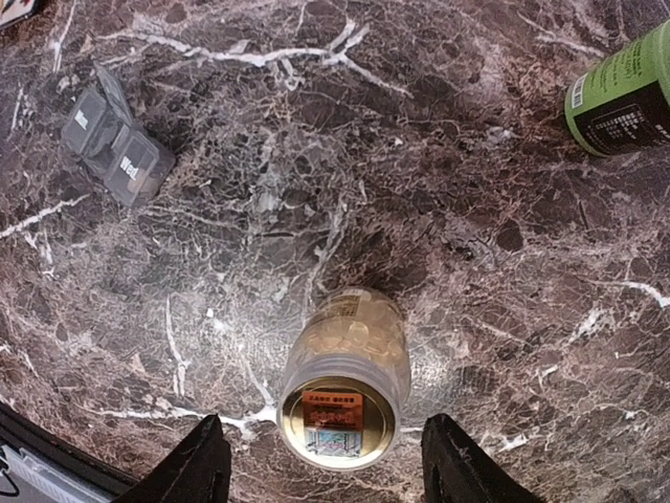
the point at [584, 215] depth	0.166 meters
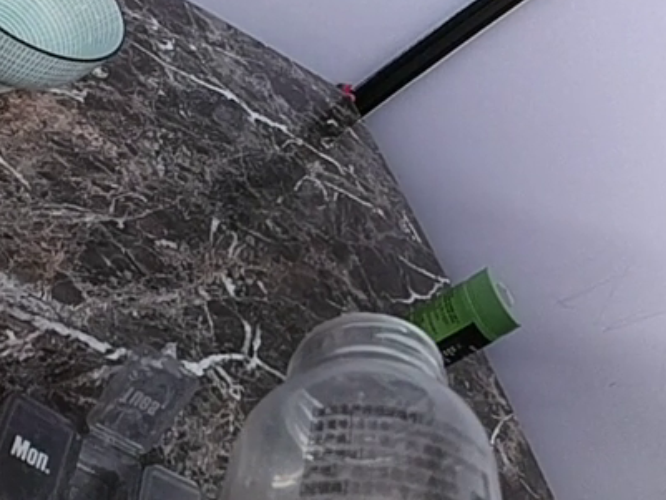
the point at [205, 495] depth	0.232 meters
